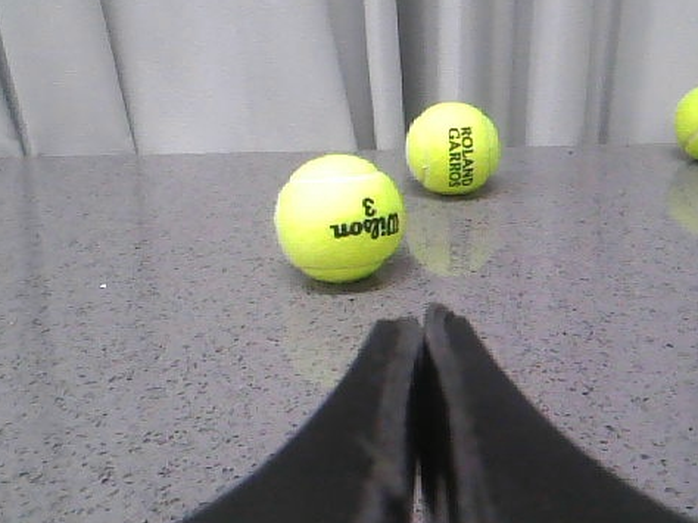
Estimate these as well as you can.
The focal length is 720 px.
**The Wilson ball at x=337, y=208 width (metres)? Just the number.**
0.068

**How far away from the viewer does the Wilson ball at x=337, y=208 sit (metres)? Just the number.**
0.362

